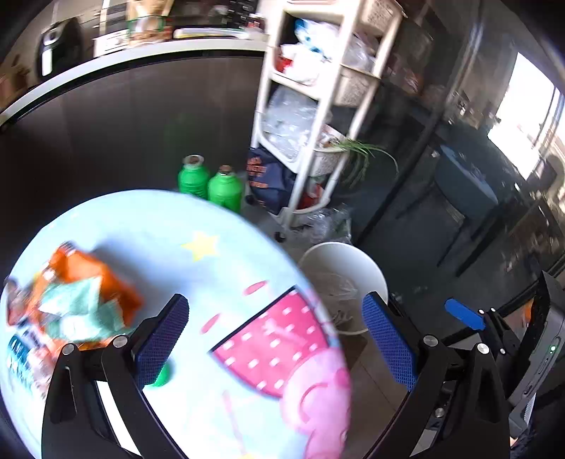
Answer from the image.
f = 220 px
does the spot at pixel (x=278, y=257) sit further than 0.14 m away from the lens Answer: yes
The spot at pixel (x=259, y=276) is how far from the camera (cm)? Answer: It's roughly 26.2 cm from the lens.
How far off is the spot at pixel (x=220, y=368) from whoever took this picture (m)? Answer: Close to 0.188 m.
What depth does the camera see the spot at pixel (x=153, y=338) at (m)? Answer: The spot at pixel (x=153, y=338) sits about 0.068 m away.
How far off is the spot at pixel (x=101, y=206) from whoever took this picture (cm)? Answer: 27.6 cm, roughly.
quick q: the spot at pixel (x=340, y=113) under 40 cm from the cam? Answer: no
